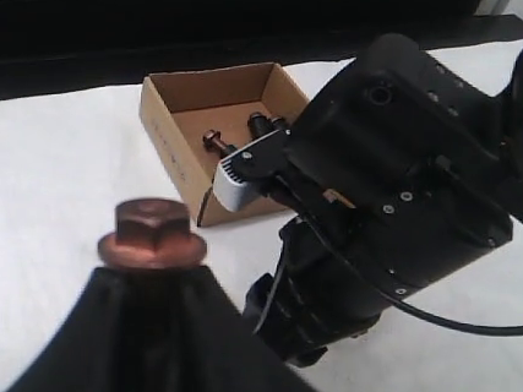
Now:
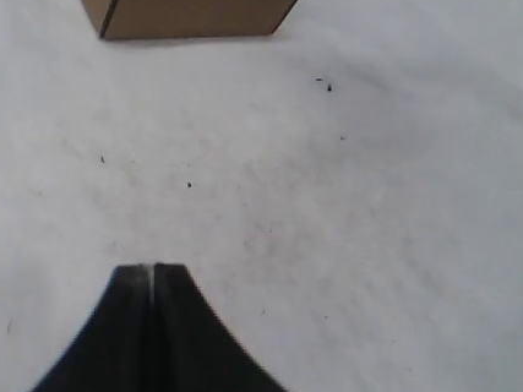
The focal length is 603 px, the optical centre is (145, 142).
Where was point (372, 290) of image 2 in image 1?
out of view
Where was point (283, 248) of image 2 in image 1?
[362, 391]
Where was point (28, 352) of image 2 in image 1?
out of view
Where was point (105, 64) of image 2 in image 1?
hidden
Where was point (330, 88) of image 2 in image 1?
hidden
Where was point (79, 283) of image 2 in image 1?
out of view
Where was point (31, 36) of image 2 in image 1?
hidden
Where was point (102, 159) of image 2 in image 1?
hidden
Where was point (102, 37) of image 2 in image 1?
[198, 225]
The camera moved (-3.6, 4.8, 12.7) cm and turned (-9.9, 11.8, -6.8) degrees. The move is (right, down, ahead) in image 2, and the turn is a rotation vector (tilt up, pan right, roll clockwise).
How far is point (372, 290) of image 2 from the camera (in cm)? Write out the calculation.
In image 1: out of view, so can't triangulate
Depth by eye ≈ 33.9 cm
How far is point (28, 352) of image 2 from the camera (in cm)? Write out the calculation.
In image 1: out of view, so can't triangulate
Depth by eye ≈ 25.5 cm
